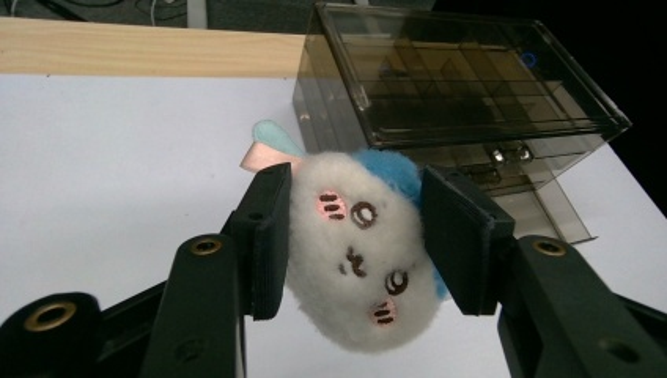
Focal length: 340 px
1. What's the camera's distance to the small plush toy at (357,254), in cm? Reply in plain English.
Along the camera's viewing axis, the small plush toy at (357,254) is 8.3 cm out.
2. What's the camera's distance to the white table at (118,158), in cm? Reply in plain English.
Along the camera's viewing axis, the white table at (118,158) is 25.8 cm out.
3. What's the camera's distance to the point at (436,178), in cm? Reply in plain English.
Along the camera's viewing axis, the point at (436,178) is 8.9 cm out.
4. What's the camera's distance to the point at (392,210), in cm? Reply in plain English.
Along the camera's viewing axis, the point at (392,210) is 8.6 cm out.
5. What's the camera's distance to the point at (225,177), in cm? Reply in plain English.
Along the camera's viewing axis, the point at (225,177) is 27.3 cm out.
